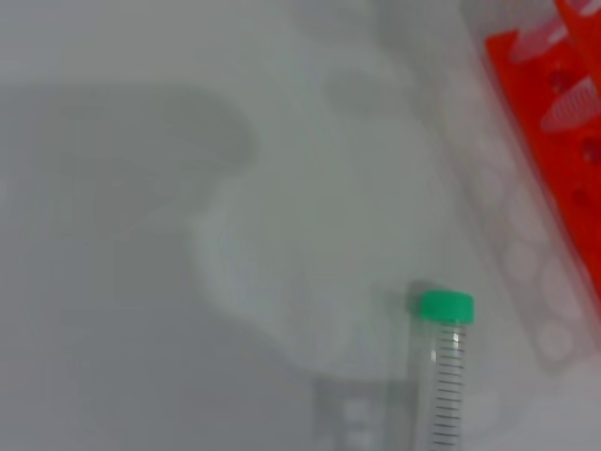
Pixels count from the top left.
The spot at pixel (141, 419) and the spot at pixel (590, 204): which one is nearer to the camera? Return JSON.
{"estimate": "spot at pixel (141, 419)"}
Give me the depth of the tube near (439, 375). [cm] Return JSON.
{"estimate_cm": 21.0}
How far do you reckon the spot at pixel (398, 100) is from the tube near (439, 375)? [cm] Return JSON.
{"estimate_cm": 10.9}
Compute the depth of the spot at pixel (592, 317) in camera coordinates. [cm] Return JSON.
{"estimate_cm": 23.6}
